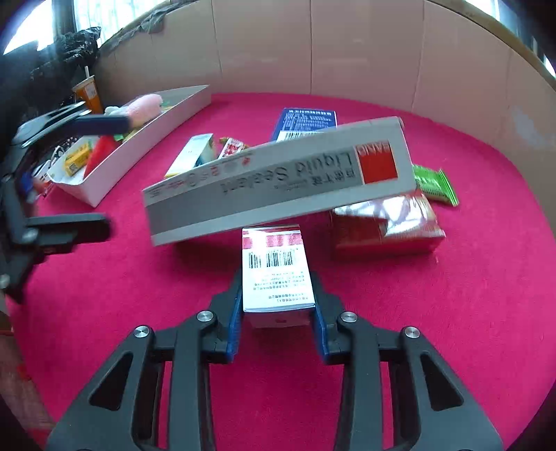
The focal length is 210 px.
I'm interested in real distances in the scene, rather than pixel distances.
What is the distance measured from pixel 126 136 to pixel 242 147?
0.223m

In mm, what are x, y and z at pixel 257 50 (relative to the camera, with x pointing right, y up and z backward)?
(-34, 335, -302)

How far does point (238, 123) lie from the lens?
270 mm

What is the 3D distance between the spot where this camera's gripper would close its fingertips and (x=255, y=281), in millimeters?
39

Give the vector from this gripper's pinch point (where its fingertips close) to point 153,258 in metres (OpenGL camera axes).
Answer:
(-0.093, 0.013, -0.014)

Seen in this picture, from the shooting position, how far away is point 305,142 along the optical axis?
0.319 ft

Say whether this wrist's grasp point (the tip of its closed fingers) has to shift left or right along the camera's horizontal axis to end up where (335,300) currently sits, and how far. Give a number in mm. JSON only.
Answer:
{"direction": "right", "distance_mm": 25}

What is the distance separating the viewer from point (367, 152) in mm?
92

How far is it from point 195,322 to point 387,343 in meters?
0.072

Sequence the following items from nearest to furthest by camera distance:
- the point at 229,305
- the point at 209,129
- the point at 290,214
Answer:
the point at 229,305 < the point at 290,214 < the point at 209,129

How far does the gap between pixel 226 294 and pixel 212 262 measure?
51 millimetres

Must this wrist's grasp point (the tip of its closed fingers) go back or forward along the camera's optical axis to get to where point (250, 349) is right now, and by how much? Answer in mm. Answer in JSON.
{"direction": "back", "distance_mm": 27}

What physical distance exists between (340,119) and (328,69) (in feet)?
0.443

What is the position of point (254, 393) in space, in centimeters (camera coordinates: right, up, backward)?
(-1.1, -8.5, -8.6)

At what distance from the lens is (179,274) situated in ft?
0.439

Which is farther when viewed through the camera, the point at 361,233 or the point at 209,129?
the point at 209,129

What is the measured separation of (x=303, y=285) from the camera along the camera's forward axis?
9.1cm

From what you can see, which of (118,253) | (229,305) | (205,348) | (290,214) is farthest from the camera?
(118,253)

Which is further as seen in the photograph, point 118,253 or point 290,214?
point 118,253

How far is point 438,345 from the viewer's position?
0.085 meters

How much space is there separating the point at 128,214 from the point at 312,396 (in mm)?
215

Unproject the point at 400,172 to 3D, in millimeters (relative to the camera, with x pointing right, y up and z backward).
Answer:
(61, 27, -90)

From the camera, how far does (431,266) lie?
4.63 inches

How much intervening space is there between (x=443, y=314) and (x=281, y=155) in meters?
0.136

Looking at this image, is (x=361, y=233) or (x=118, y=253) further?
(x=118, y=253)

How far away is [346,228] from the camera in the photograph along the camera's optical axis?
0.122 metres

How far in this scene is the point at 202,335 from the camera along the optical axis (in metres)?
0.067
